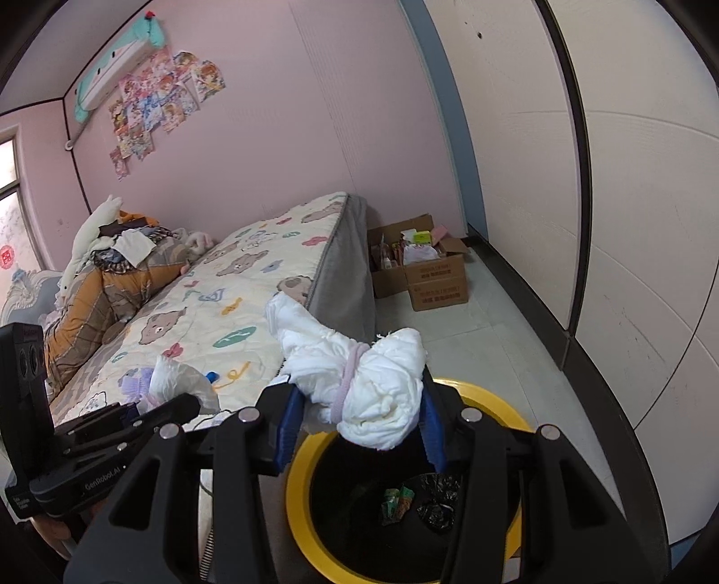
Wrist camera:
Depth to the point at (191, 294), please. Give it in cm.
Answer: Approximately 88.0 centimetres.
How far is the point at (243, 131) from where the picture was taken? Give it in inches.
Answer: Approximately 54.9 inches.
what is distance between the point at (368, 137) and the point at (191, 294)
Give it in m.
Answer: Approximately 1.253 metres.
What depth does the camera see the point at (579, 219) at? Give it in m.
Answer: Approximately 0.512 metres.
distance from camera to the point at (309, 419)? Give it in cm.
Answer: Approximately 10.3 centimetres.
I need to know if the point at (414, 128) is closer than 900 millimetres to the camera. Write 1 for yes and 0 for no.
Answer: 0
